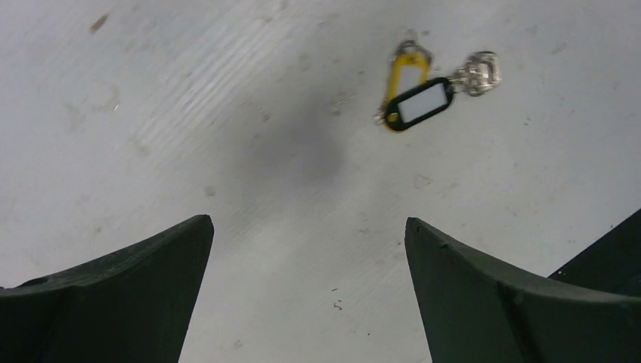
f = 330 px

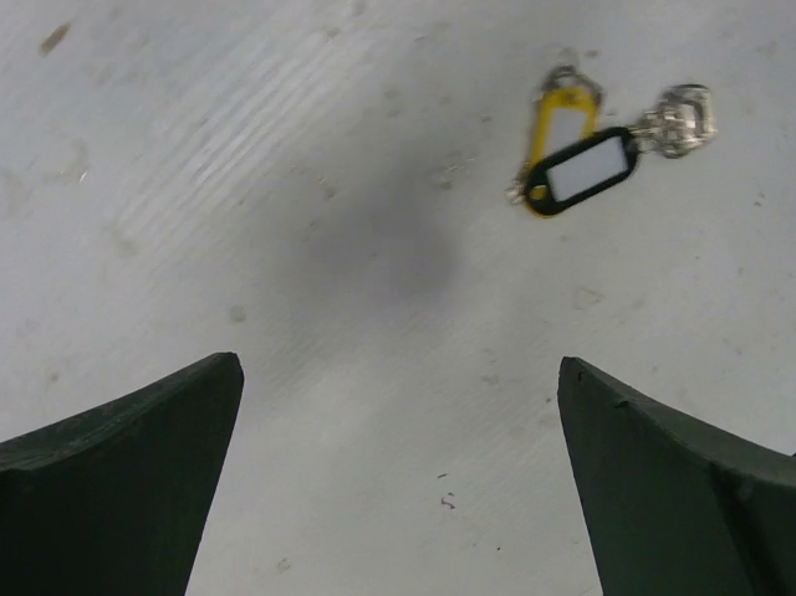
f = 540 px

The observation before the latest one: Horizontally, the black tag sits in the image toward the right.
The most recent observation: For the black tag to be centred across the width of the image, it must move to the left.
